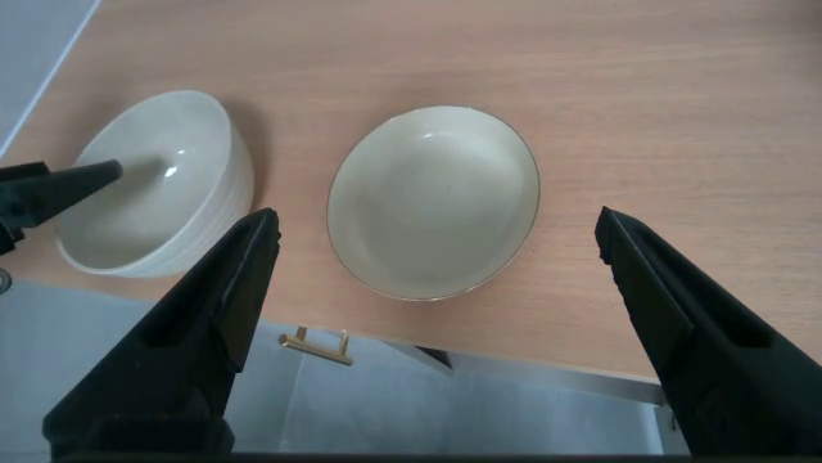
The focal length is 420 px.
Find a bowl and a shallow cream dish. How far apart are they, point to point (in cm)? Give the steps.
Bowl: pixel (147, 187), depth ≈ 36.8 cm
Shallow cream dish: pixel (434, 199), depth ≈ 30.8 cm
Difference in the image plane ≈ 25.1 cm
Depth difference = 36.8 − 30.8 = 6.0 cm
Distance = √(difference in the image plane² + depth difference²) = √(25.1² + 6.0²) = 25.8 cm
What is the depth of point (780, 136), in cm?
25.2
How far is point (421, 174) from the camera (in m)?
0.318
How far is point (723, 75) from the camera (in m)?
0.278
